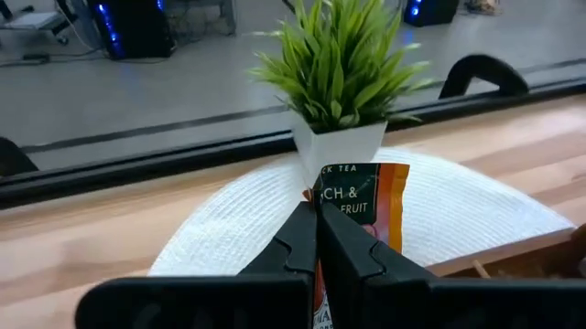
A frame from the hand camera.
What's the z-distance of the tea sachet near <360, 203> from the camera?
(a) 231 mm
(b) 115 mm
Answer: b
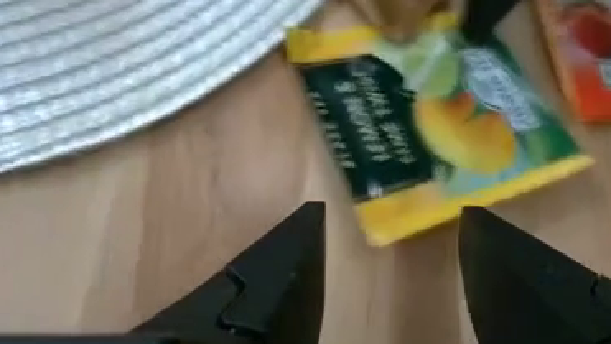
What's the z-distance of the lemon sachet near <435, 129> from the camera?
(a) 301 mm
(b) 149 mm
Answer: b
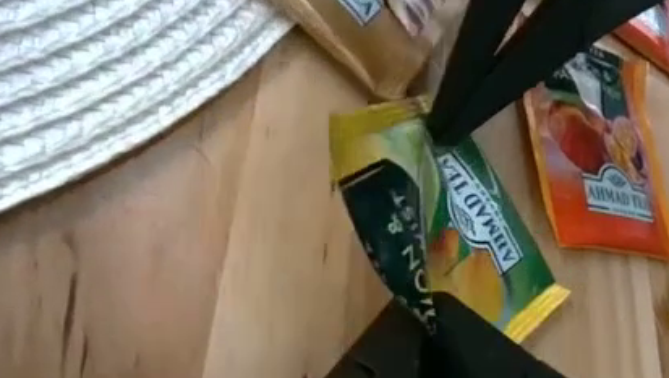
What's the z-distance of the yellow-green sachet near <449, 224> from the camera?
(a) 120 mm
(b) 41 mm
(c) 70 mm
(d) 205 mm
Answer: a
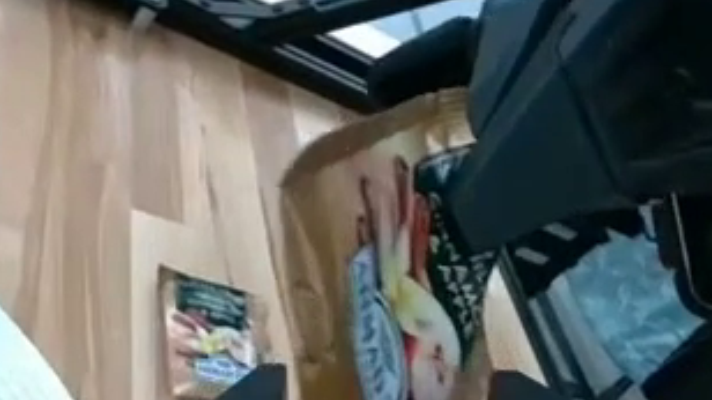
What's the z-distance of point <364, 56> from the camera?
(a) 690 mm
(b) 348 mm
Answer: a
